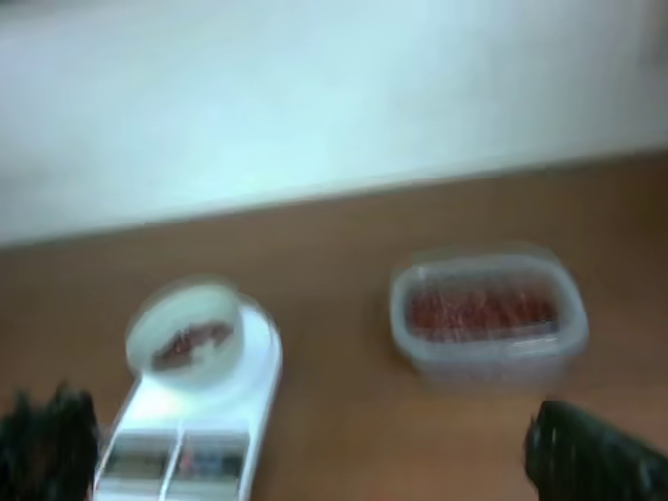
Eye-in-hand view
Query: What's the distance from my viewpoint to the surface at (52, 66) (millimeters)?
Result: 682 millimeters
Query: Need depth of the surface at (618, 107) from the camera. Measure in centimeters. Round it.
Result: 67 centimeters
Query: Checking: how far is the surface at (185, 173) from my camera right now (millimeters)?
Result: 776 millimeters
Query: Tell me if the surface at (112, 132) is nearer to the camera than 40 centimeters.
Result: No
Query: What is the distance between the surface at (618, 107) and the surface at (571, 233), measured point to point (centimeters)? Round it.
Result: 24 centimeters
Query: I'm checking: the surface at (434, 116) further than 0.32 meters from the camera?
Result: Yes
